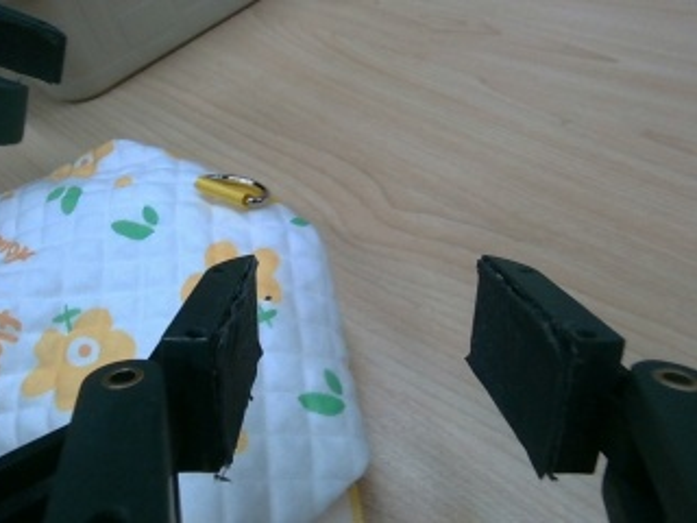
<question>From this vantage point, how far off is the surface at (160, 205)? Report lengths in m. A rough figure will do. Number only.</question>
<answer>0.15</answer>
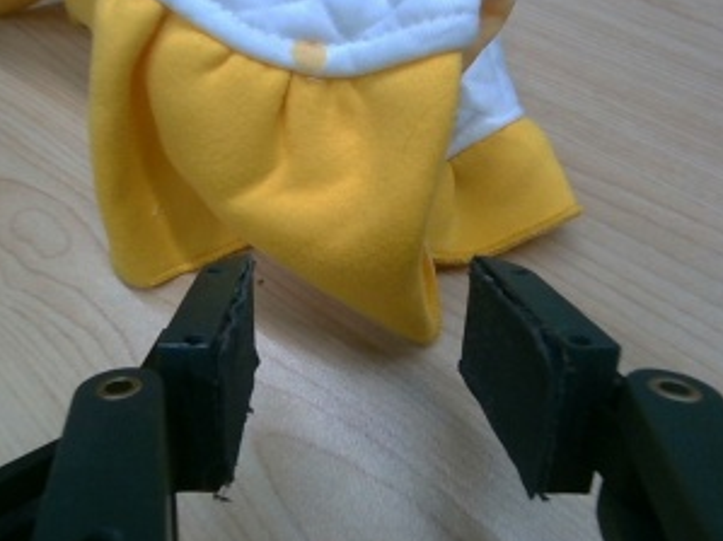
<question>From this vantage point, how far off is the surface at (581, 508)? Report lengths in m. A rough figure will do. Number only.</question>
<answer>0.11</answer>
